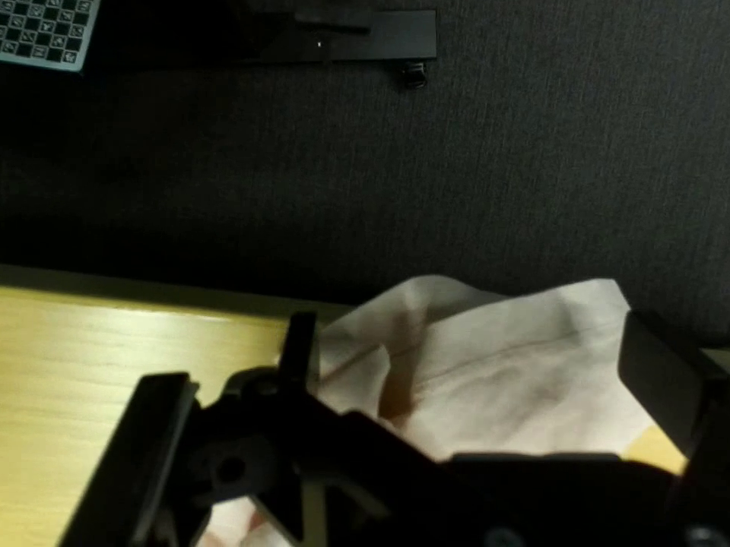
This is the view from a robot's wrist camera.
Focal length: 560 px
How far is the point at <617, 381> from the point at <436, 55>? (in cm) 78.3 cm
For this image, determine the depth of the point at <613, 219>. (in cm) 95.7 cm
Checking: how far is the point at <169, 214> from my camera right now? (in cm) 94.2 cm
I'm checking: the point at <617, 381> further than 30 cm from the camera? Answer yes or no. no
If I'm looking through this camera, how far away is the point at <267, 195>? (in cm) 94.2 cm
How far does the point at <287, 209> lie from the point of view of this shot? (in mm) 946 mm
